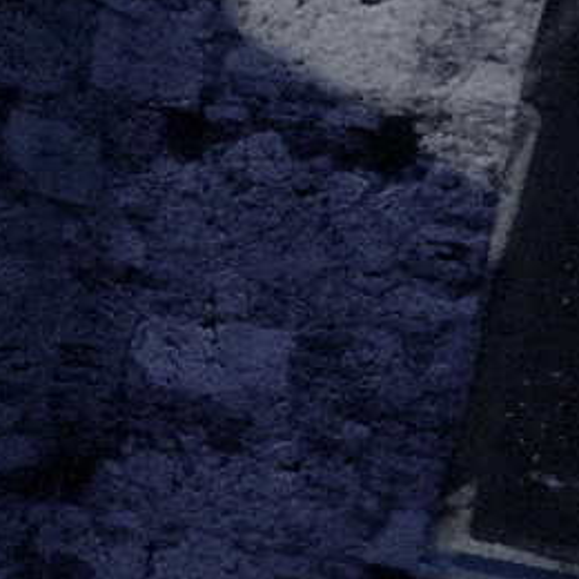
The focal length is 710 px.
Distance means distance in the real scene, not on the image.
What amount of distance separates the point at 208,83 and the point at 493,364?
1.64m

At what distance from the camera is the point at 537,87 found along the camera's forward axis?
3230 millimetres

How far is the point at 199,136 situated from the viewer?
2872 millimetres

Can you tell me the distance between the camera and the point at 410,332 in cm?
287

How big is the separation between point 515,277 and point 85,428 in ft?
6.15

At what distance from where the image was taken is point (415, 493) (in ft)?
9.38

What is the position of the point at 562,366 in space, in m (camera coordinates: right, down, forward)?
(1.07, 0.34, 3.21)

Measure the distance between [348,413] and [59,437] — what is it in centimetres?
118

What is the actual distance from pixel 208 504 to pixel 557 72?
2.21 meters

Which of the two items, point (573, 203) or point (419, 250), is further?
point (573, 203)

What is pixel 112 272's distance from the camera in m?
2.85

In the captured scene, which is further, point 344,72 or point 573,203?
point 573,203

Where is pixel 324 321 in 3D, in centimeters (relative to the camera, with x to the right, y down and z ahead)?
(11, 14, 287)

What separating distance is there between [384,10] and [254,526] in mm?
2028

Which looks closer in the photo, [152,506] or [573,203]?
[152,506]

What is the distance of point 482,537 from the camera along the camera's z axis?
3196 millimetres

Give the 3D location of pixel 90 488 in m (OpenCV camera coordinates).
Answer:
(-0.83, 0.84, 2.83)

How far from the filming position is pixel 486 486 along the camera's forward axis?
3200mm

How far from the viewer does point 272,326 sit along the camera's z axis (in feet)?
9.38

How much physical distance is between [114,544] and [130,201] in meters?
1.43

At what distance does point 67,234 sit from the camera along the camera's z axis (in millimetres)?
2728
